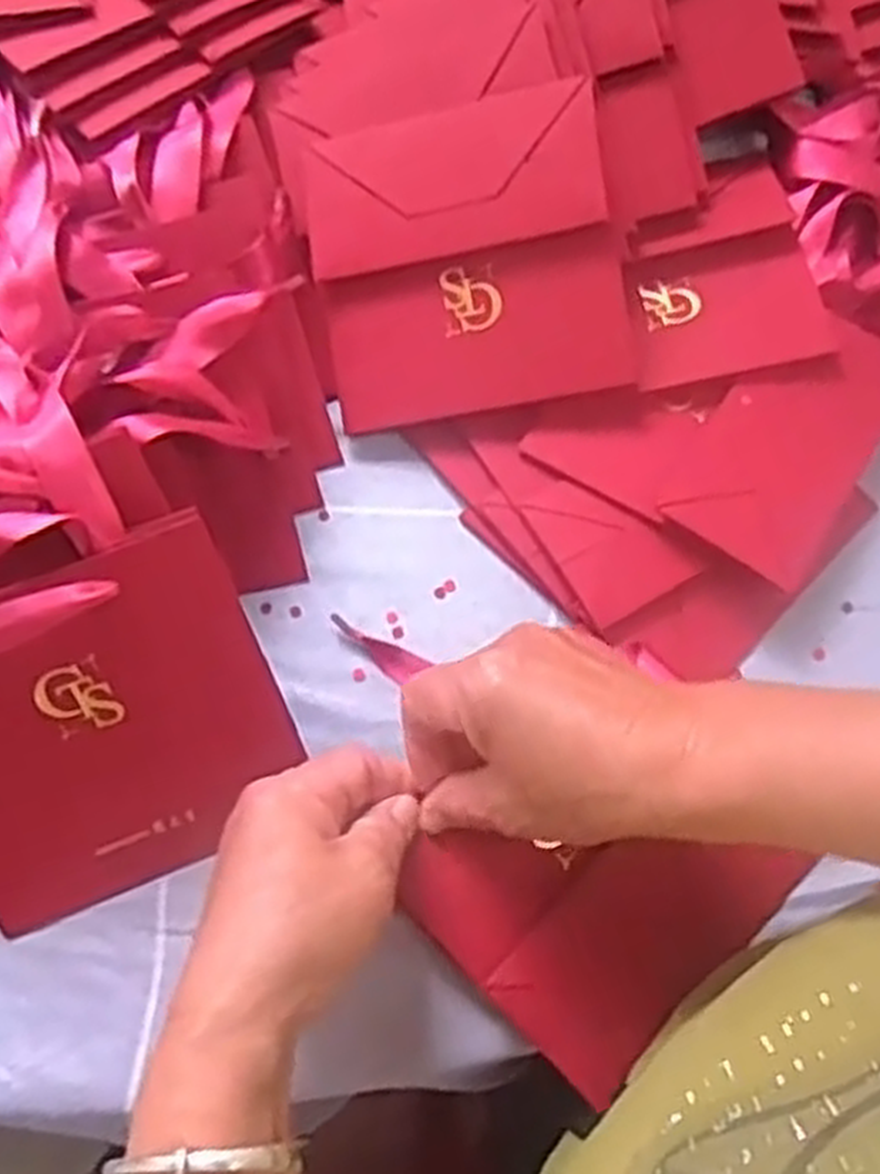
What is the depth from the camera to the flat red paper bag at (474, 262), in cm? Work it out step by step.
Opposite edges: (443, 108), (501, 408)
Actual size parallel to the image plane ≈ 14.0 cm
Apparent size = √((501 - 443)² + (408 - 108)²) = 306 px
Focal length ≈ 1070 px
Depth = focal length × actual size / apparent size = 1070 × 14.0 / 306 = 49.0 cm
